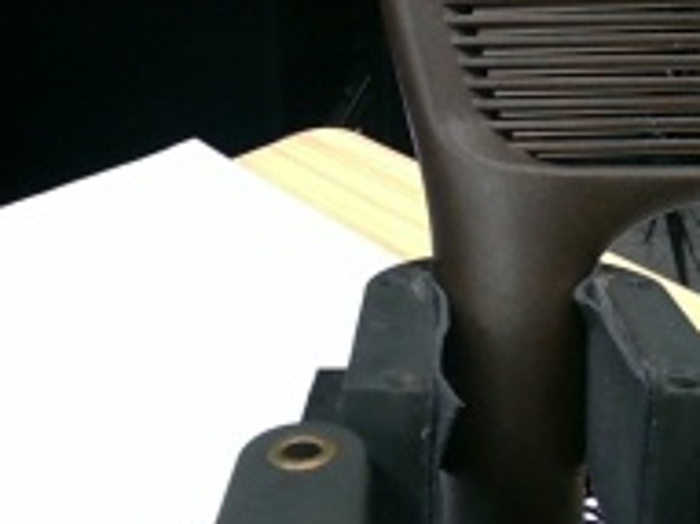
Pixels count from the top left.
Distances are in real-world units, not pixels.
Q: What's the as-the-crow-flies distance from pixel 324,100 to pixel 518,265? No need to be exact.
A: approx. 127 cm
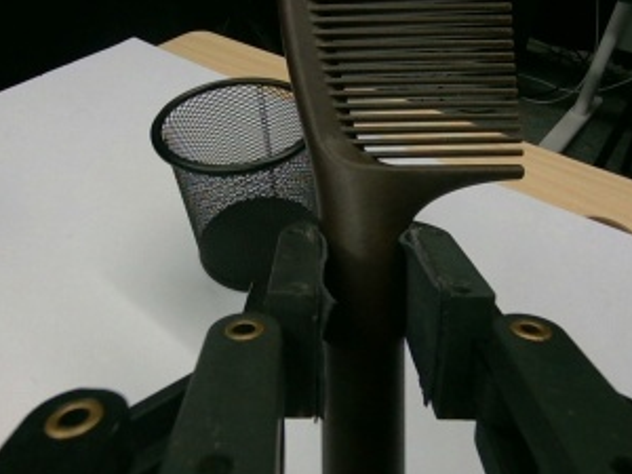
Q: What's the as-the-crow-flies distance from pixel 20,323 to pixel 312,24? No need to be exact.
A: approx. 28 cm
